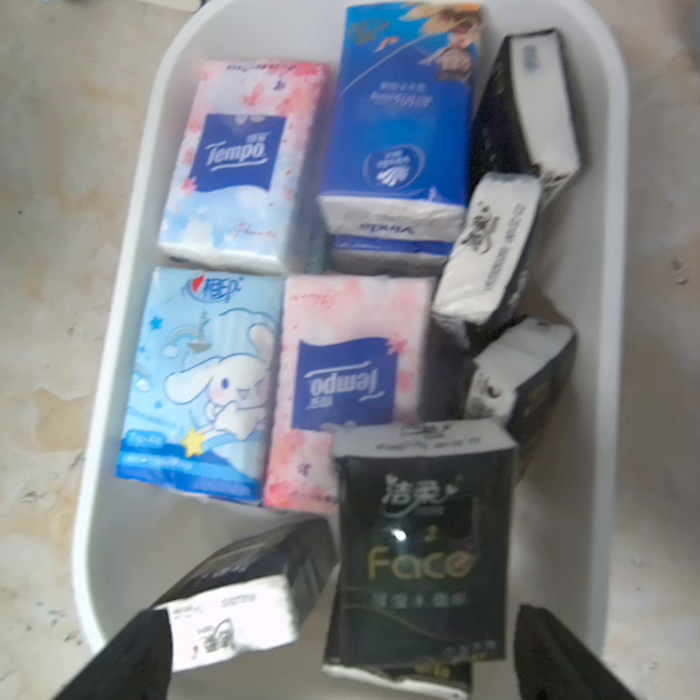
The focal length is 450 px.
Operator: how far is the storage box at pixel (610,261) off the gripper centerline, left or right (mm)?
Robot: right: 83 millimetres
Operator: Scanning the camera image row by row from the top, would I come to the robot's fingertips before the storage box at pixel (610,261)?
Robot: nope
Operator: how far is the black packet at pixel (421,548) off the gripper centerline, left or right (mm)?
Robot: right: 24 millimetres
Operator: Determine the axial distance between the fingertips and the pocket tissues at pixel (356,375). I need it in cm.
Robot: 7 centimetres
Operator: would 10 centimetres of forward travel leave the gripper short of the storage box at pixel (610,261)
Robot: nope
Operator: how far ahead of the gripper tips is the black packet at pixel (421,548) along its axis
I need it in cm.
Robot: 2 centimetres
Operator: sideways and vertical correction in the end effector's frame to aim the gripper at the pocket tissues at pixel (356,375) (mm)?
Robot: right: 9 millimetres; up: 25 millimetres
